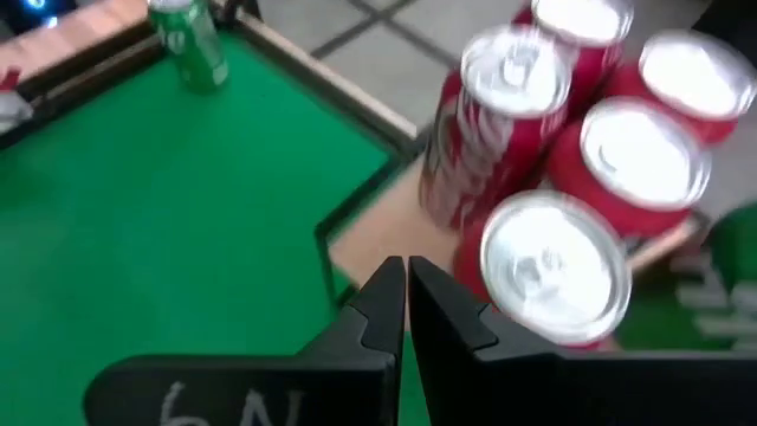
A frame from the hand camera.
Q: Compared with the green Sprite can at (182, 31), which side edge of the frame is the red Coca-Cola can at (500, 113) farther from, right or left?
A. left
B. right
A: A
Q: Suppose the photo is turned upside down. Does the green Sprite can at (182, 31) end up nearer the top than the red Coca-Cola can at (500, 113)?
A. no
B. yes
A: A
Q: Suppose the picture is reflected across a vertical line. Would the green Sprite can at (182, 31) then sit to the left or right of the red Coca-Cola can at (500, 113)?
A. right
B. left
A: A
